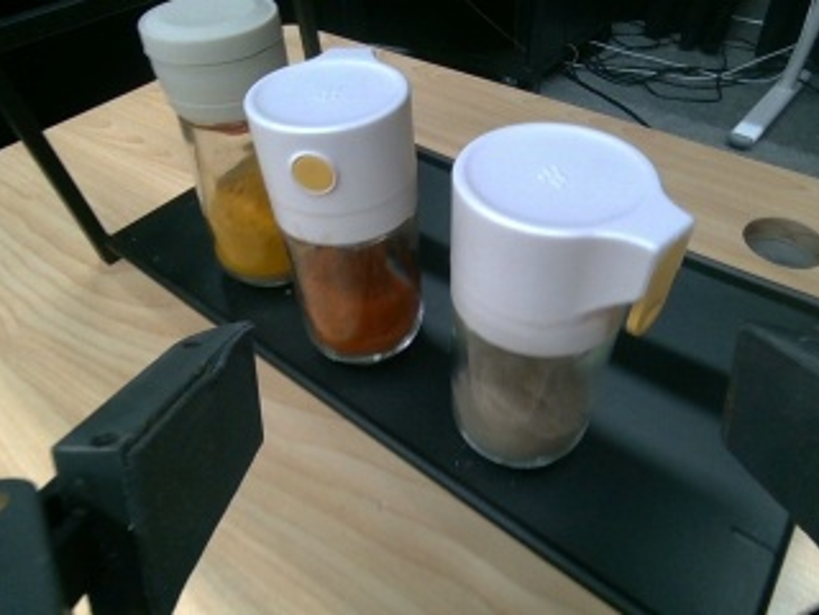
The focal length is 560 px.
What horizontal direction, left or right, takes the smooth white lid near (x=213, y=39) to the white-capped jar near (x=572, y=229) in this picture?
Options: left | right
right
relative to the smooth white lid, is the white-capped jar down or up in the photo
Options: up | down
down
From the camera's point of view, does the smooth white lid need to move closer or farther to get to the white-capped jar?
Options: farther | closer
closer
